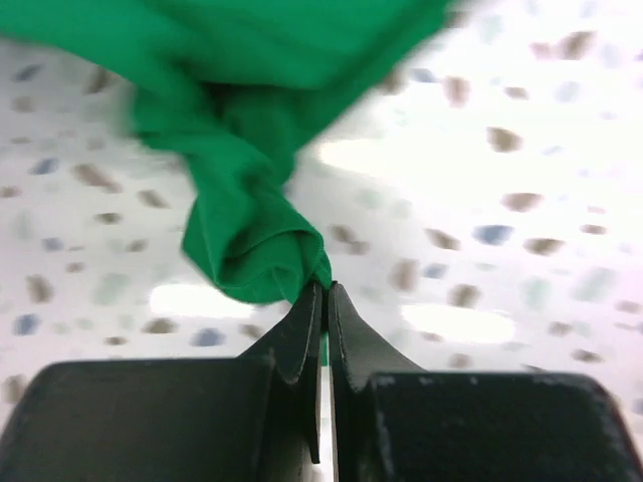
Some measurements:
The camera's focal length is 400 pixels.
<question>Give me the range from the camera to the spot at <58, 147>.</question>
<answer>0.245 m</answer>
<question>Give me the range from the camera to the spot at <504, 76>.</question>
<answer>0.233 m</answer>
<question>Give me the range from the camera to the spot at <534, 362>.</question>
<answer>0.247 m</answer>
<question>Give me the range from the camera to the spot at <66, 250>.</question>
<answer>0.251 m</answer>
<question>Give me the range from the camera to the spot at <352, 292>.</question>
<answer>0.247 m</answer>
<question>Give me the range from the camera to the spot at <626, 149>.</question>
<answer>0.234 m</answer>
